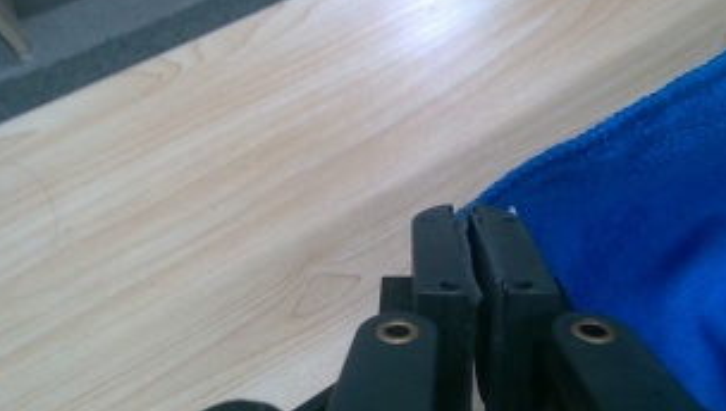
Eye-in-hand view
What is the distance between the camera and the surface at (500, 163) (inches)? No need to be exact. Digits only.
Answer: 10
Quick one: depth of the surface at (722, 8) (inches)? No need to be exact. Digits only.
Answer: 11
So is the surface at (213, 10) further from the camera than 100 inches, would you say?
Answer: no
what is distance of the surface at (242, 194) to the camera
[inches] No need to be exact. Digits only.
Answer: 10
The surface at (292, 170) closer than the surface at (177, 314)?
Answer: no
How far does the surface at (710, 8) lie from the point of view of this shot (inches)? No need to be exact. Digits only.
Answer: 11
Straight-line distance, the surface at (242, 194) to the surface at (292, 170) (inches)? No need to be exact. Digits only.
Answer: 1
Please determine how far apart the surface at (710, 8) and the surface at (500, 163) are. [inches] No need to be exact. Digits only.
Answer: 7
